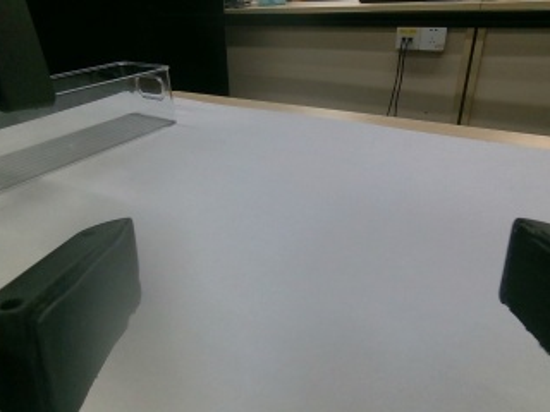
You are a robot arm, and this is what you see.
(1) 0.5 meters — is the phone case at (9,52) closer than that to the camera?
Solution: yes
(2) am i right that point (286,179) is further from camera than point (368,323)
Solution: yes
(3) In this picture, how far from the camera is point (317,357)? Reply in plain English.
Solution: It's roughly 0.176 meters from the lens.
(4) Using depth, how far is the phone case at (9,52) from point (282,45)? Reply in plain English.
Solution: ~1.510 meters
(5) Which object, point (391,306) or point (282,45), has more distance to the camera? Reply in plain English.
Solution: Point (282,45) is the more distant one.
(6) If I'm looking through this camera, how far away is point (208,105)? Reply in plain English.
Solution: Depth: 0.568 meters.
(7) Camera-to-point (432,170) range? Reply in plain English.
Solution: Estimated at 0.334 meters.
